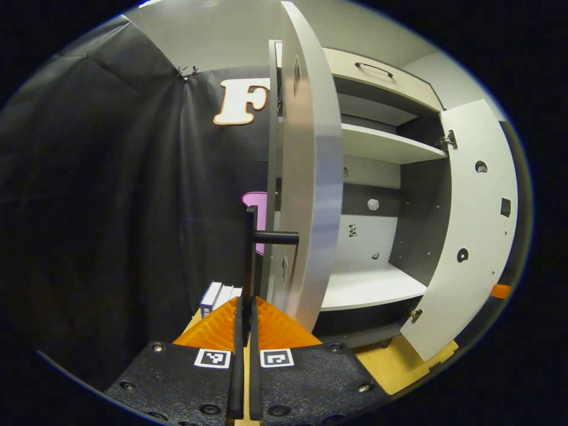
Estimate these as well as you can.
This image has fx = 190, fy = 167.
How much extra depth does pixel <383, 170> have over pixel <122, 103>?
286 mm
Report the depth value at pixel <173, 196>.
692 mm
From this vantage point, how far off is pixel <262, 159>?
703 mm
Report the point-to-point distance between pixel <383, 170> and pixel <262, 159>.
455 mm
What's the depth of pixel <191, 277> in this frame?
743 mm
how about pixel <204, 228>, is it farther than 1000 mm from the camera
no
